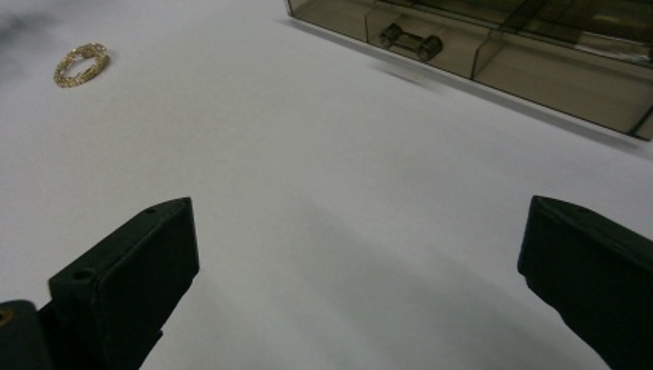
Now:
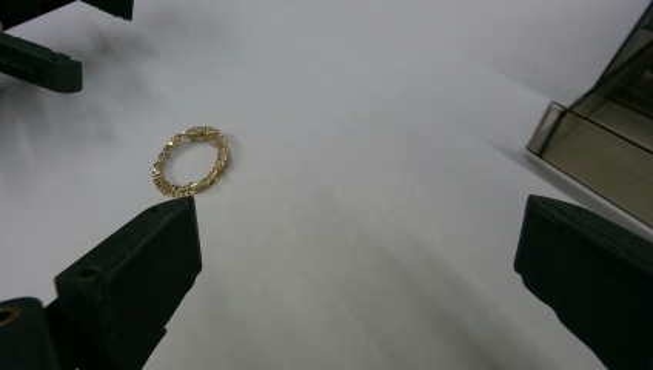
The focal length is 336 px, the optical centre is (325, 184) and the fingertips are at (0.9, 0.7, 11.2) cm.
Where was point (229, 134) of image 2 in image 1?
[109, 48]
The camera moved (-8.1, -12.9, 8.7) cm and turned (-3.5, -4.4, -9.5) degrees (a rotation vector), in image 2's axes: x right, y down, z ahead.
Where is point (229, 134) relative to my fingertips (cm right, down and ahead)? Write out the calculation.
In image 1: (109, 48)
Lens distortion: small
With the camera's turn undone = (109, 48) rotated by (3.5, 4.4, 9.5) degrees = (164, -2)
Shift in y = -2 - 134 = -136 px
Pixels from centre = -2 - 184 = -186 px
Depth = (focal length * move down - pixels from centre * move ahead) / shift = (336 * (-12.9) - (-186) * 8.7) / (-136) = (-4334.4 - (-1618.2)) / (-136) = -2716.2 / (-136) = 20.0 cm
Right of the camera = (x - centre x) * depth / focal length = (229 - 325) * 20.0 / 336 = -5.7 cm
Down from the camera = (y - centre y) * depth / focal length = (134 - 184) * 20.0 / 336 = -3.0 cm
From the fingertips = (right, down, depth) - fingertips = (-5.7, -3.0, 20.0) - (0.9, 0.7, 11.2) = (-6.6, -3.7, 8.8) cm
Between the fingers? no
